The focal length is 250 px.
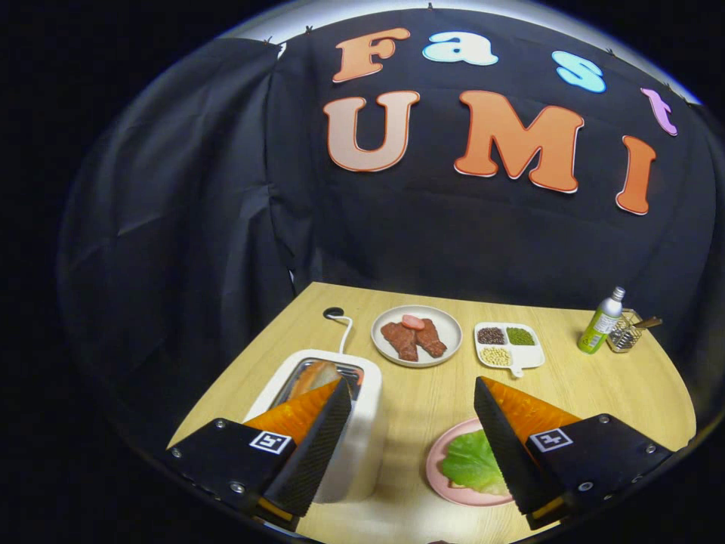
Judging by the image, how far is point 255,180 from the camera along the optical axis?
749 mm

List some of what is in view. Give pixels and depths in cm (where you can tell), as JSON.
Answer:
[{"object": "pink plate", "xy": [433, 462], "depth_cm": 22.8}, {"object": "wooden table", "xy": [603, 392], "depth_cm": 25.7}, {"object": "green bottle", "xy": [600, 323], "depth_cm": 33.7}, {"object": "browned bread slice", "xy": [316, 375]}, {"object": "green lettuce leaf", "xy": [471, 462], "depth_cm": 20.8}, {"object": "white toaster", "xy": [366, 423], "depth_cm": 18.8}]

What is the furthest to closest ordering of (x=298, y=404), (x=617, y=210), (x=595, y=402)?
(x=617, y=210) > (x=595, y=402) > (x=298, y=404)

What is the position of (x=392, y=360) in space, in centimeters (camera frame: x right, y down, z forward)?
(5.2, 19.7, 44.9)

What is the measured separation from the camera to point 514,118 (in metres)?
0.44

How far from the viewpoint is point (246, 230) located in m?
0.77

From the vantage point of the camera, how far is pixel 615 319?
30.5cm

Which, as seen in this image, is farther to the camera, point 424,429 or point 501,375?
point 501,375

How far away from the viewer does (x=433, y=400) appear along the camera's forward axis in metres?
0.36

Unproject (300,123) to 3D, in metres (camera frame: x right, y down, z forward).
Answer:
(-0.249, -0.588, 0.699)

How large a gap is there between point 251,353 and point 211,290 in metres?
0.37

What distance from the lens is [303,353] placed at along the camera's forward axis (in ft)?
0.93

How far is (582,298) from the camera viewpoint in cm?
57.7

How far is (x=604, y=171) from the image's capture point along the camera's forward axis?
379 millimetres

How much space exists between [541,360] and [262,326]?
3.078ft

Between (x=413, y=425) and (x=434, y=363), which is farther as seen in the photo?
(x=434, y=363)

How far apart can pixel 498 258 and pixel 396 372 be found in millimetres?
491

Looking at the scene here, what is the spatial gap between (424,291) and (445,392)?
0.48m
